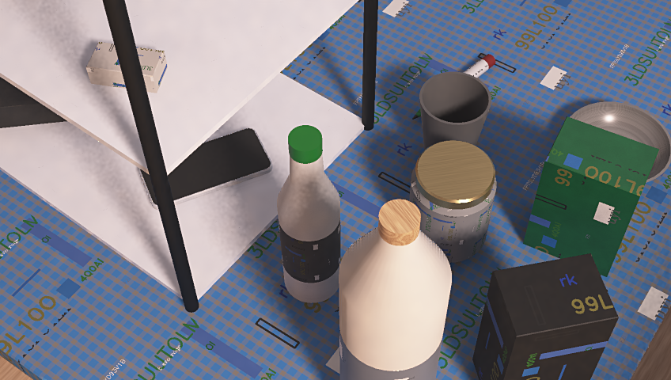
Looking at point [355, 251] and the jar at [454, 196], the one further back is the jar at [454, 196].
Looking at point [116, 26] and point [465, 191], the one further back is point [465, 191].
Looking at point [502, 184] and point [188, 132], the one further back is point [502, 184].
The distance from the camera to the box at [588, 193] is 36.5 in.
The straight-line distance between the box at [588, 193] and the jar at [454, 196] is 5.1 in.
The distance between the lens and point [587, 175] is 35.9 in.
